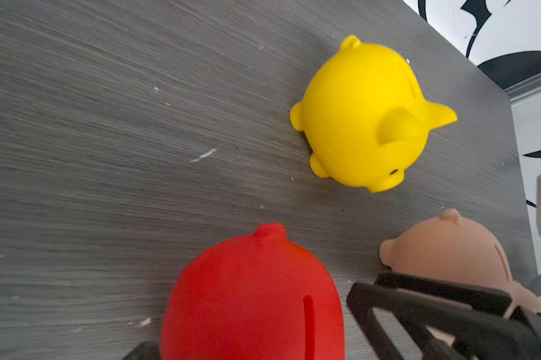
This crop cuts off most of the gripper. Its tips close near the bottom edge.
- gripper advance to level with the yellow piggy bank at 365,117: 14.8 cm
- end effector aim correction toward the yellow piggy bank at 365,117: right 5.9 cm and up 4.7 cm
